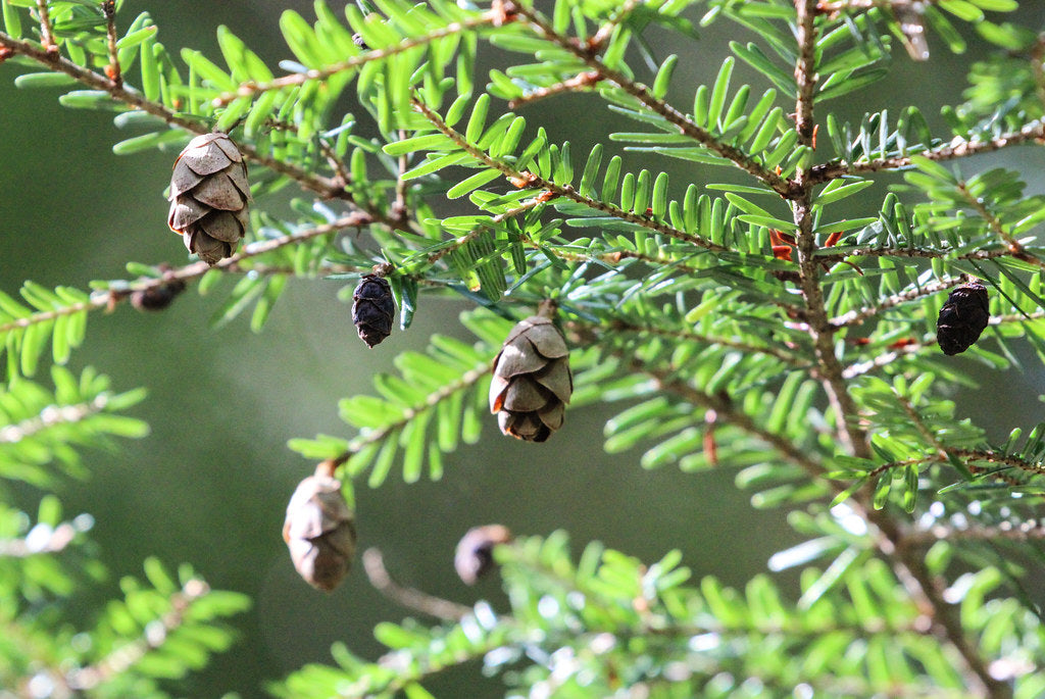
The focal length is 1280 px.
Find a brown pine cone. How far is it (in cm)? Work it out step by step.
Pixel: (210, 197)
Edges: (209, 134), (210, 263)
Apparent size = √((210 - 209)² + (263 - 134)²) = 129 px
Real size ≈ 2.0 cm
Depth = focal length × real size / apparent size = 1280 × 2.0 / 129 = 19.8 cm
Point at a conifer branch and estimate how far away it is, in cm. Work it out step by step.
Pixel: (558, 189)
Edges: (410, 101), (725, 249)
Apparent size = √((725 - 410)² + (249 - 101)²) = 348 px
Real size ≈ 5.2 cm
Depth = focal length × real size / apparent size = 1280 × 5.2 / 348 = 19.1 cm
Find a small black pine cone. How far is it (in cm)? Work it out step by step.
Pixel: (962, 317)
Edges: (946, 353), (980, 283)
Apparent size = √((980 - 946)² + (353 - 283)²) = 78 px
Real size ≈ 1.1 cm
Depth = focal length × real size / apparent size = 1280 × 1.1 / 78 = 18.1 cm
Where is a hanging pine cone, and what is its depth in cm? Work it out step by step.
Pixel: (532, 380)
Edges: (524, 439), (542, 306)
Apparent size = √((542 - 524)² + (439 - 306)²) = 134 px
Real size ≈ 2.1 cm
Depth = focal length × real size / apparent size = 1280 × 2.1 / 134 = 20.1 cm
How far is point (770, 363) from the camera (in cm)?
23.2
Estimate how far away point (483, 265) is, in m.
0.199
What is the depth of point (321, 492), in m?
0.249
